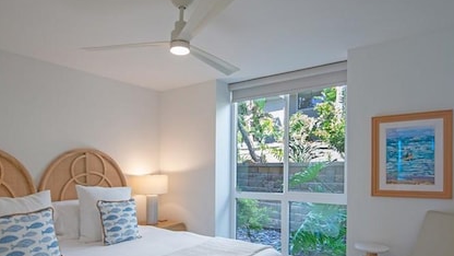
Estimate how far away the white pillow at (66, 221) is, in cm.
300.2
